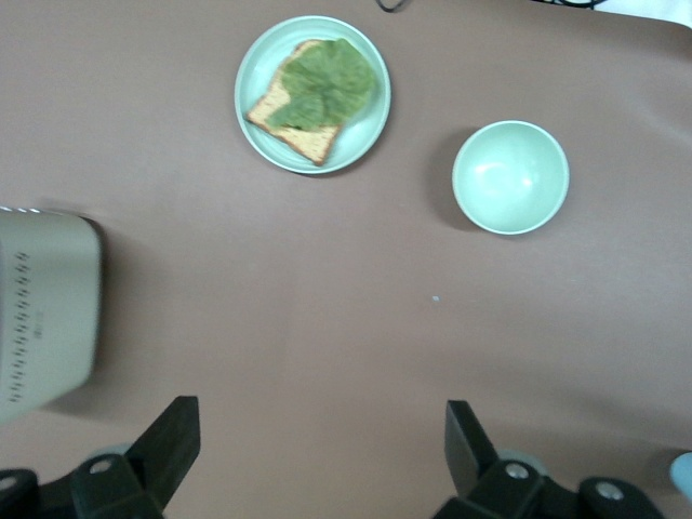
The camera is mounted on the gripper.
What distance is the spot at pixel (509, 203) from the camera at? Round it. Tell me briefly. That's 21 inches.
The spot at pixel (52, 324): more than 10 inches from the lens or not? (yes/no) yes
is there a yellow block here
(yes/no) no
Where in the image do you see a plate, and how far from the camera (in inches)? (257, 84), 22 inches
Give the pixel coordinates of a green bowl. (510, 176)
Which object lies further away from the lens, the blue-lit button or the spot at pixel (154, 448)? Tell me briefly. This photo doesn't show any blue-lit button.
